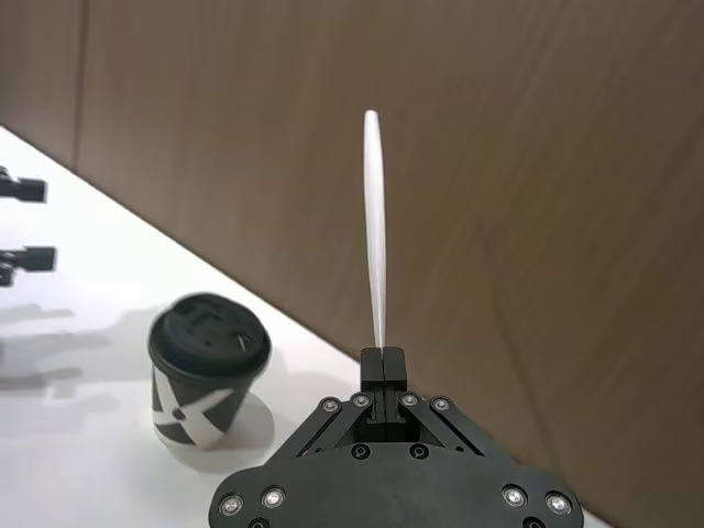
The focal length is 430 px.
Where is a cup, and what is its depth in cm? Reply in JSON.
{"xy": [209, 343], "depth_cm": 28.9}
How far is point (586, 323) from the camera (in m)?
0.39
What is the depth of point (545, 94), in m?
0.34
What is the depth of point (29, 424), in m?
0.30
